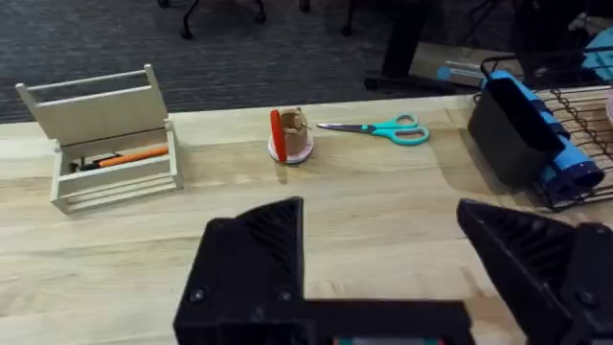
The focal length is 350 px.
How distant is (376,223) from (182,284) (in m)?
0.303

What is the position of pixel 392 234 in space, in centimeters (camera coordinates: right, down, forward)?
(13.8, 9.1, 54.3)

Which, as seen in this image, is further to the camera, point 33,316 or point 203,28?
point 203,28

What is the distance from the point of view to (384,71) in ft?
6.308

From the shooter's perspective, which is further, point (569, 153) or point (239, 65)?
point (239, 65)

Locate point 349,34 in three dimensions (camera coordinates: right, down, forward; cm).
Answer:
(30.4, -94.2, 233.0)

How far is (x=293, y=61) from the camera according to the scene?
2.158 m

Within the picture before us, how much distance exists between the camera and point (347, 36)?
2323mm

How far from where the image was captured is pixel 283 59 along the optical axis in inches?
85.36

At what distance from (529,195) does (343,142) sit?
0.327 metres

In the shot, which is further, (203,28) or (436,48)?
(203,28)

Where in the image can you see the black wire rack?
(575, 115)

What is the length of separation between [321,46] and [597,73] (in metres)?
1.524

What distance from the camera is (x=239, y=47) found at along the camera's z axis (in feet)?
7.313

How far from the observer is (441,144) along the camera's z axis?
25.65 inches

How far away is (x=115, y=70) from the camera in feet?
6.824

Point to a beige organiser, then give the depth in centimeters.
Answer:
(102, 134), 58.3 centimeters

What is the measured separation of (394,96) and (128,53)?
1649 millimetres

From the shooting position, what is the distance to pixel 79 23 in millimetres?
2354
